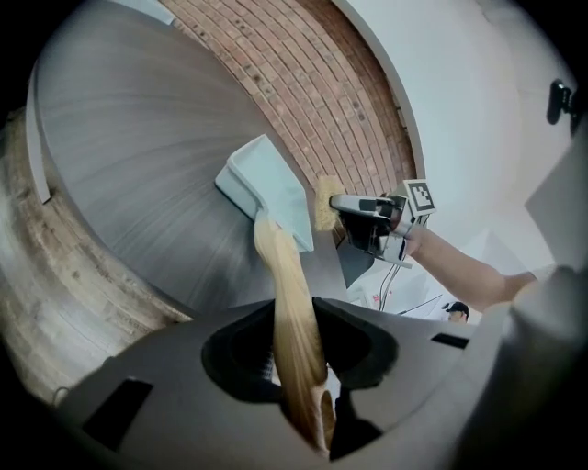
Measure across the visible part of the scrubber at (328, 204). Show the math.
Actual size ≈ 10.0 cm
Opposite edges: (327, 230), (331, 175)
Size in pixels = √((331 - 327)² + (230 - 175)²) = 55 px
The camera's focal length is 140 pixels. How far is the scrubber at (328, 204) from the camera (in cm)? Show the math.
Depth = focal length · actual size / size in pixels = 140 · 10.0 / 55 = 25.5 cm
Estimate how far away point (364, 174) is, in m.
0.77
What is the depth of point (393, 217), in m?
0.20
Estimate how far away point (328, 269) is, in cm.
36.9
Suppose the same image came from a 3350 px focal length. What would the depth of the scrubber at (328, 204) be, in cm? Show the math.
Depth = focal length · actual size / size in pixels = 3350 · 10.0 / 55 = 609.1 cm
